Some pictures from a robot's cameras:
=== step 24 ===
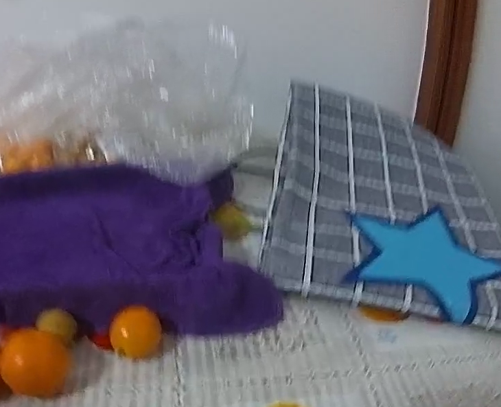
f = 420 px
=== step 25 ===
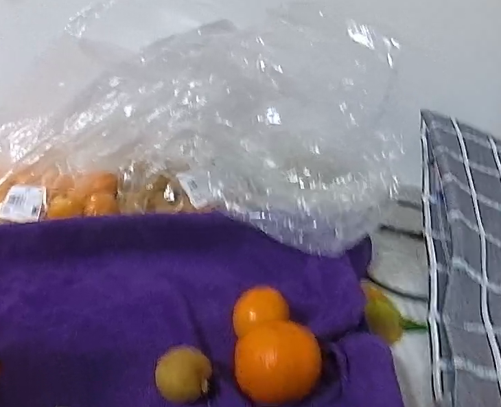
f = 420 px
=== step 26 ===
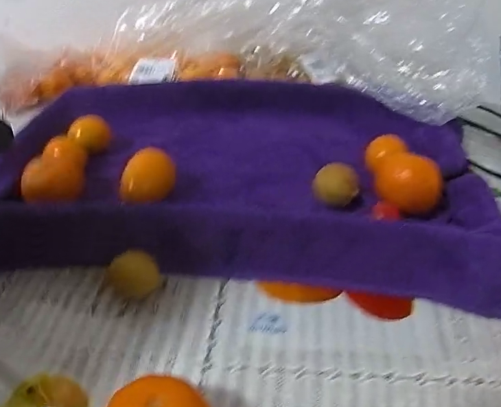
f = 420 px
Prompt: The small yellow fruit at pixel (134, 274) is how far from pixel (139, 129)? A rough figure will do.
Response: roughly 20 centimetres

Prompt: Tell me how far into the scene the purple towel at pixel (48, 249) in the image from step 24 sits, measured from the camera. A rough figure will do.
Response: Somewhere near 34 centimetres.

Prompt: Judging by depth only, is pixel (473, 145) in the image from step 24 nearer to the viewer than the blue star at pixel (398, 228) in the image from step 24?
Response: no

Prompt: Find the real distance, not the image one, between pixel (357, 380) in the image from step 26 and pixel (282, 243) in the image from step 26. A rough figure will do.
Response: Just about 7 centimetres.

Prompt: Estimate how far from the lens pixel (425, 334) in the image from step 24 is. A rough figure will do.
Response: Depth: 29 centimetres.

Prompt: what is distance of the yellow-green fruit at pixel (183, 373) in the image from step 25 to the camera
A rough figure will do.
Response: 18 centimetres.

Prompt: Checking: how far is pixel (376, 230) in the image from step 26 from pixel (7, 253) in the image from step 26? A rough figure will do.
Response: They're about 21 centimetres apart.

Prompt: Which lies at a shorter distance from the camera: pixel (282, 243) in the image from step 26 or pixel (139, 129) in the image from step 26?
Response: Closer: pixel (282, 243) in the image from step 26

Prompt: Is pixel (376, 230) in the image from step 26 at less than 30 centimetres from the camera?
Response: yes

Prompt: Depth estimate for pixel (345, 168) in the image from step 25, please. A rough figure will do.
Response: 31 centimetres.

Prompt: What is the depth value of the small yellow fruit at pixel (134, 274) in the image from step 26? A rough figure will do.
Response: Somewhere near 20 centimetres.

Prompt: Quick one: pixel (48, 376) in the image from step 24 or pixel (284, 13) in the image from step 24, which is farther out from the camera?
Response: Pixel (284, 13) in the image from step 24 is the farther one.

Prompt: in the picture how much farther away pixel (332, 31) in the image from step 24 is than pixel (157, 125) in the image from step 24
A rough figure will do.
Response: Around 11 centimetres, I think.

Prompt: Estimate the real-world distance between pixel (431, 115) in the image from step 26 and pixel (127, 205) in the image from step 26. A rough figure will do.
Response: 25 centimetres or so.

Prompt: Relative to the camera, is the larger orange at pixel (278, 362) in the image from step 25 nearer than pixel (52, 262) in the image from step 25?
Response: yes

